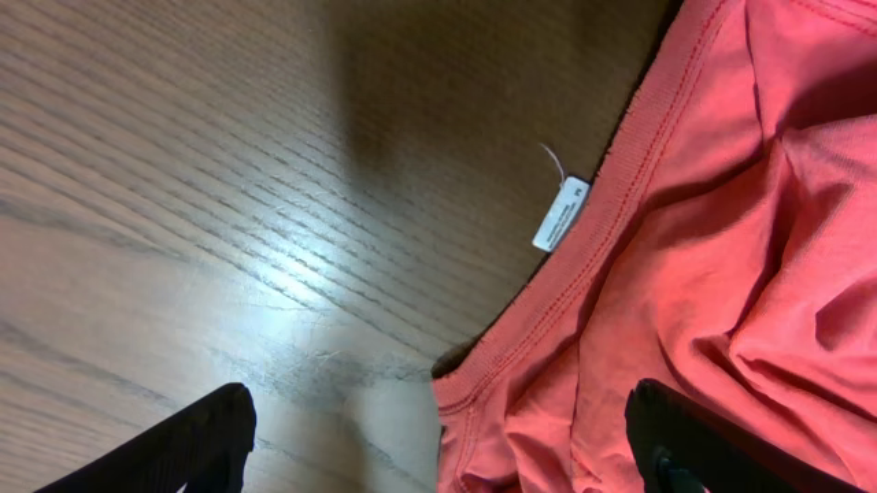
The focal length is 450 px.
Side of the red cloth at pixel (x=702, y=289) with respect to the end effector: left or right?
right

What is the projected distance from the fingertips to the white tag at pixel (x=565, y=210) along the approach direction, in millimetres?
approximately 100 millimetres

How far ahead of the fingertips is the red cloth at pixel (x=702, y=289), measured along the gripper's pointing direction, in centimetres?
approximately 7.7 centimetres

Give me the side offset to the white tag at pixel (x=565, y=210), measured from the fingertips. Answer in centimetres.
right 5.1 centimetres

